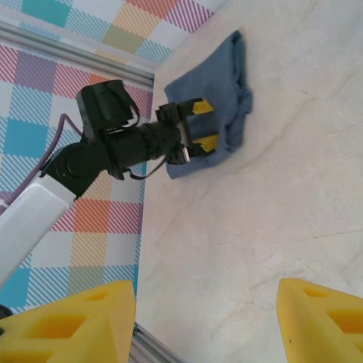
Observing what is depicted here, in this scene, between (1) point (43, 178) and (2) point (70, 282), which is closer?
(1) point (43, 178)

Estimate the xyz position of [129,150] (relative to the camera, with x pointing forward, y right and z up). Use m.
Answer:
(0.430, -0.074, 0.045)

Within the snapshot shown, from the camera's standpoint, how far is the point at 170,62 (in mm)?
780

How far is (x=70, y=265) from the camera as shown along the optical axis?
0.76m

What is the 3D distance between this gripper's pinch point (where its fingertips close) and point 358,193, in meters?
0.29

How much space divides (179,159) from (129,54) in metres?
0.46

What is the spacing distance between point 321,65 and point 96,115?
308 millimetres

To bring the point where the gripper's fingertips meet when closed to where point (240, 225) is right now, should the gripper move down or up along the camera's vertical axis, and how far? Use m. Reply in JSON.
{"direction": "down", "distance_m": 0.036}

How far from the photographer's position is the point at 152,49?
775 mm

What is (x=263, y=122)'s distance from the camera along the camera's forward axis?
455 mm

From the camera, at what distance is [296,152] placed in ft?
1.30

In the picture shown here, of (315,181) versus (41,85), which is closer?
(315,181)

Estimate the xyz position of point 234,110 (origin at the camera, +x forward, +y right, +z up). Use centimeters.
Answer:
(50.4, 9.2, 12.1)

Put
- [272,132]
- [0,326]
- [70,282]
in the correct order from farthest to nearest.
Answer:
[70,282] → [272,132] → [0,326]

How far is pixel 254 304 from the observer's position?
1.396 feet

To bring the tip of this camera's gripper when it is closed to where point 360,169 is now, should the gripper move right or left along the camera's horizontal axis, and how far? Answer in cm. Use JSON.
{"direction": "right", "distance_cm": 19.1}

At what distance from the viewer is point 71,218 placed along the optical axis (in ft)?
2.54

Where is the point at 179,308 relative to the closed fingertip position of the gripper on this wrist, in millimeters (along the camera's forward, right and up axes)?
(504, -11, -221)

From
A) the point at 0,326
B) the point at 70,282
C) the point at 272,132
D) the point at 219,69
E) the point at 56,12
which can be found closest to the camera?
the point at 0,326

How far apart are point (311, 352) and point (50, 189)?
358 millimetres

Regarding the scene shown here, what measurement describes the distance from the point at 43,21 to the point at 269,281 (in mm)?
738

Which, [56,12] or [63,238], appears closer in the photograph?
[56,12]

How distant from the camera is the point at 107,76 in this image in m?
0.86

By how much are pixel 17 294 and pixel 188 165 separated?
494 millimetres

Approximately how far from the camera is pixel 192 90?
620 millimetres

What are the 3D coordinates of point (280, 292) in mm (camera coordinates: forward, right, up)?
(87, 30, -33)

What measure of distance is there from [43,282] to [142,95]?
58.0 cm
